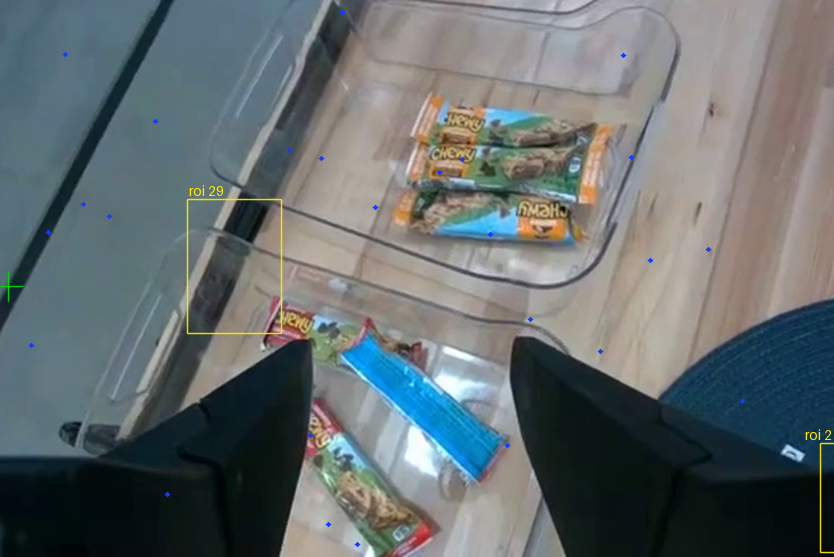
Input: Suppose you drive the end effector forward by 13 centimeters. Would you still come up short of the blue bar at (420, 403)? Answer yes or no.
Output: yes
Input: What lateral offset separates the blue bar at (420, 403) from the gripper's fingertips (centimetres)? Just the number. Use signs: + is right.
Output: +2.2
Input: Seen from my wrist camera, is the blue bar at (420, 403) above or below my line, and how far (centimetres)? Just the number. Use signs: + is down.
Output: +12.9
